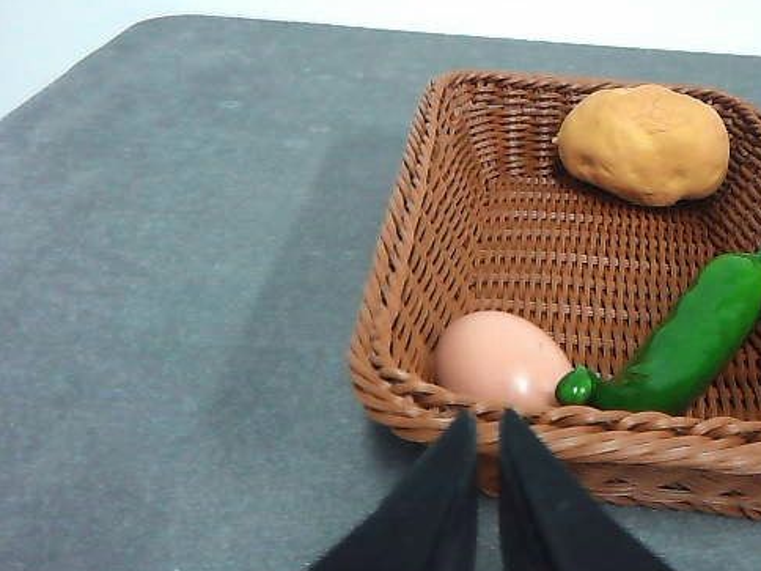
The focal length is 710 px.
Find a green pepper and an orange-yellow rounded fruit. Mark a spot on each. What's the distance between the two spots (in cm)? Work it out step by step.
Green pepper: at (691, 335), depth ≈ 27.5 cm
Orange-yellow rounded fruit: at (647, 142), depth ≈ 37.1 cm
Gap in the image plane ≈ 9.0 cm
Depth gap = 37.1 - 27.5 = 9.6 cm
Distance = sqrt(gap in the image plane^2 + depth gap^2) = sqrt(9.0^2 + 9.6^2) = 13.2 cm
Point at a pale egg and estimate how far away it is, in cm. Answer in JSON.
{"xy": [502, 361], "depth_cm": 24.0}
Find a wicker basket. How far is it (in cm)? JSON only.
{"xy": [444, 227], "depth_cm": 32.4}
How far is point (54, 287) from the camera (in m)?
0.33
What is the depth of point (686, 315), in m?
0.28
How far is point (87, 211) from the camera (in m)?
0.39
